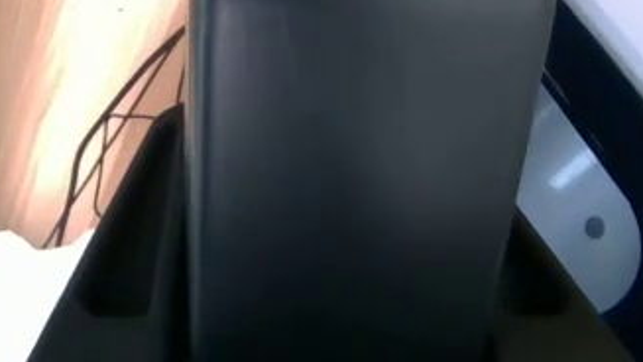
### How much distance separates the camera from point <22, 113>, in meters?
0.570 m

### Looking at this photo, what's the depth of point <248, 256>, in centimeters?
7.0 cm

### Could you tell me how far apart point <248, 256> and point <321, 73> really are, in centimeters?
2.2 cm

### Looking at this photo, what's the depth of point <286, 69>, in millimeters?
61 mm

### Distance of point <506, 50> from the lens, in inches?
2.5 in

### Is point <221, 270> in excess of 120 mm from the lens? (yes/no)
No

